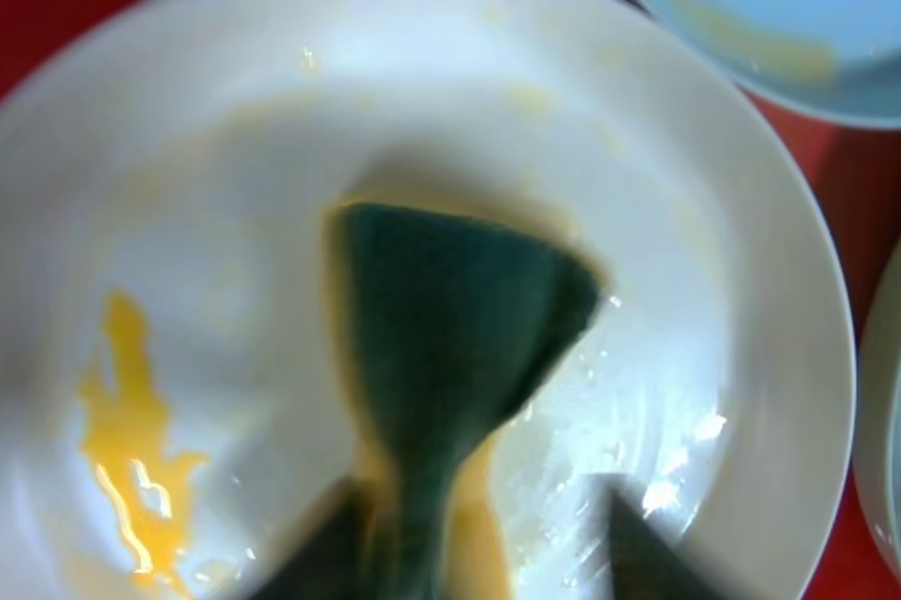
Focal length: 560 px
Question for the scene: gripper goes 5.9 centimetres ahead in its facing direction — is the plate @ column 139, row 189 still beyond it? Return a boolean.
false
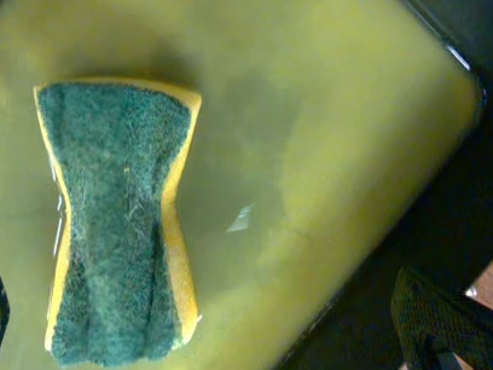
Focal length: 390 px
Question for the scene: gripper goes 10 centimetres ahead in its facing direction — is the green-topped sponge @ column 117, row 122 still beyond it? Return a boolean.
false
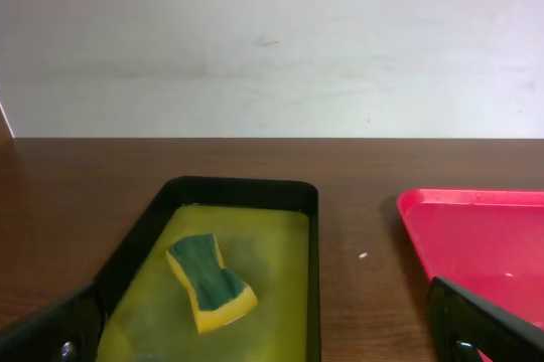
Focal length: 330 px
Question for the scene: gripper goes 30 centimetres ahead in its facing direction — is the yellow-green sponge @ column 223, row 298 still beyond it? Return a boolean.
false
